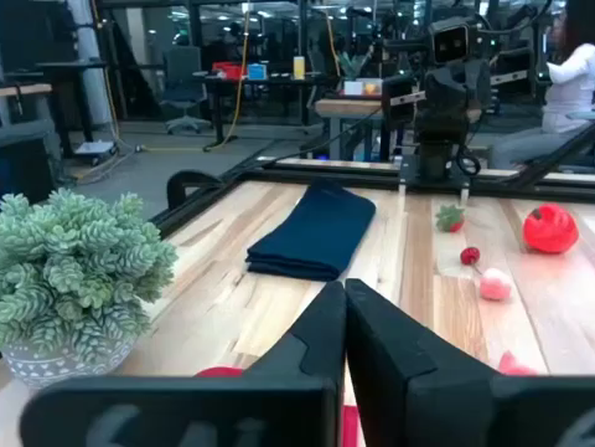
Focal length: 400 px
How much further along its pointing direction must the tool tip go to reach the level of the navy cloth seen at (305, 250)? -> About 0.355 m.
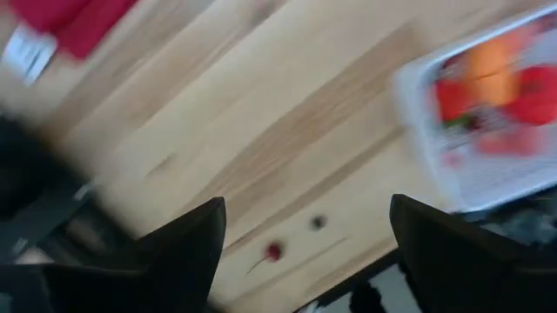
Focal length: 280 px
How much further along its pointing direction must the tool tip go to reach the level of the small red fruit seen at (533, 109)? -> About 0.177 m.
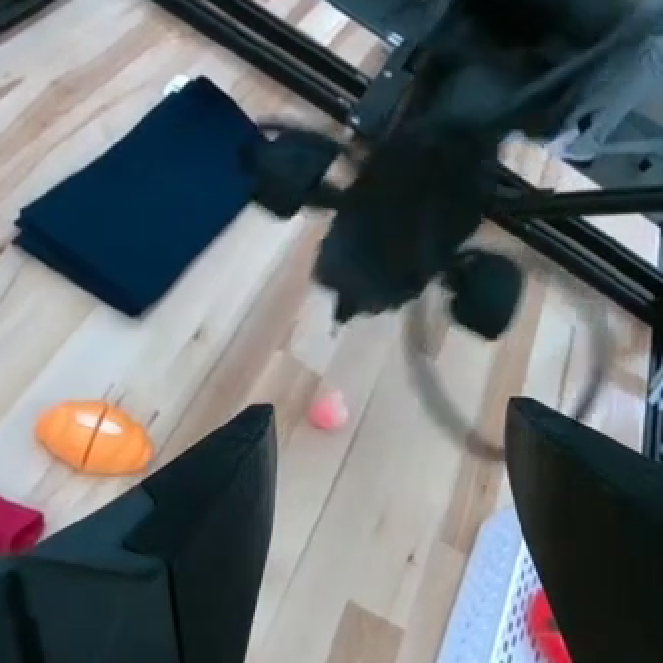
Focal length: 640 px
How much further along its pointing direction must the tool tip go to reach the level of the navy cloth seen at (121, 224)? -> About 0.407 m.
